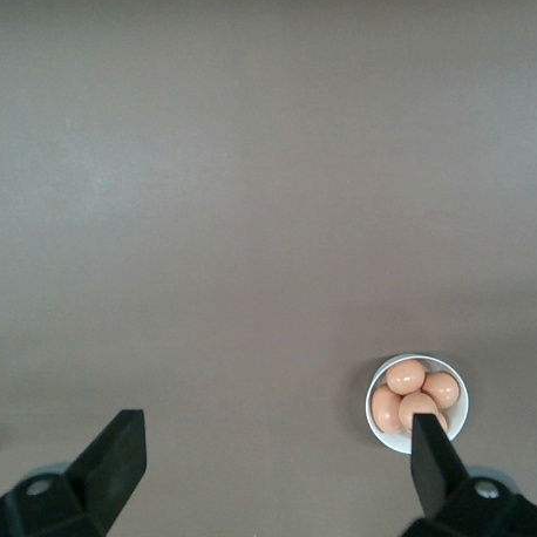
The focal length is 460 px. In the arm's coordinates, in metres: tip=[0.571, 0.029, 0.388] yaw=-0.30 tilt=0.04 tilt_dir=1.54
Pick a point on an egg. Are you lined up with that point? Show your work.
Egg: at (405, 378)
Spot straight below the gripper: (304, 282)
Offset right in the picture ≈ 0.113 m
Offset up in the picture ≈ -0.104 m
Picture right, in the arm's axes = (cos(yaw), sin(yaw)) = (cos(-0.30), sin(-0.30)) = (0.955, -0.296)
Picture up, in the arm's axes = (-sin(yaw), cos(yaw)) = (0.296, 0.955)
Move = offset right · picture right + offset up · picture up = 0.113 · (0.955, -0.296) + (-0.104) · (0.296, 0.955) = (0.077, -0.133) m
Goal = tip + move = (0.571, 0.029) + (0.077, -0.133) = (0.648, -0.104) m
Length of the move = √(0.077² + (-0.133)²) = 0.154 m
Lined up (within 0.02 m)? 0.154 ≥ 0.02, so no
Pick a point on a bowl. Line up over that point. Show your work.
Bowl: at (399, 442)
Spot straight below the gripper: (304, 282)
Offset right in the picture ≈ 0.108 m
Offset up in the picture ≈ -0.184 m
Picture right, in the arm's axes = (cos(yaw), sin(yaw)) = (cos(-0.30), sin(-0.30)) = (0.955, -0.296)
Picture up, in the arm's axes = (-sin(yaw), cos(yaw)) = (0.296, 0.955)
Move = offset right · picture right + offset up · picture up = 0.108 · (0.955, -0.296) + (-0.184) · (0.296, 0.955) = (0.049, -0.208) m
Goal = tip + move = (0.571, 0.029) + (0.049, -0.208) = (0.620, -0.179) m
Length of the move = √(0.049² + (-0.208)²) = 0.214 m
Already lined up (within 0.02 m)? 0.214 ≥ 0.02, so no
